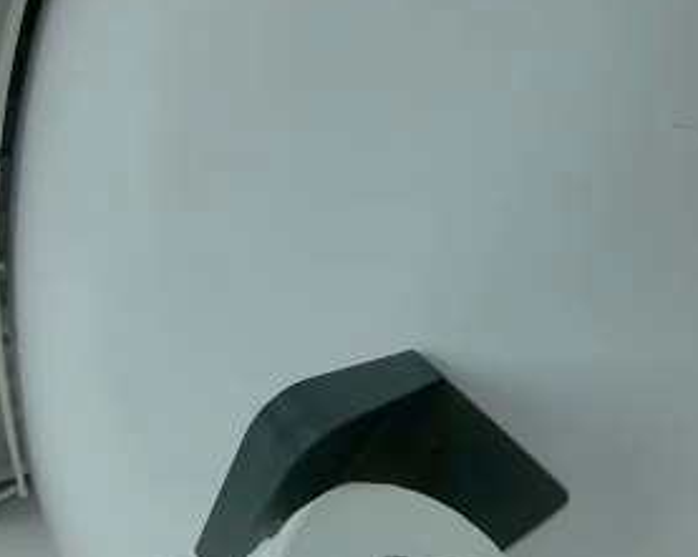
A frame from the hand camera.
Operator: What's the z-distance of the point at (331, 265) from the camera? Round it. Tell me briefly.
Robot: Along the camera's viewing axis, the point at (331, 265) is 23 cm out.
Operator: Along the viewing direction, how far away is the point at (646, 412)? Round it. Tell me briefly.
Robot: The point at (646, 412) appears at a camera distance of 13 cm.
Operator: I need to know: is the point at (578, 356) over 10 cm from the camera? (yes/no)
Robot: yes
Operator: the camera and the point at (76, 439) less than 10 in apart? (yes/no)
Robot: no
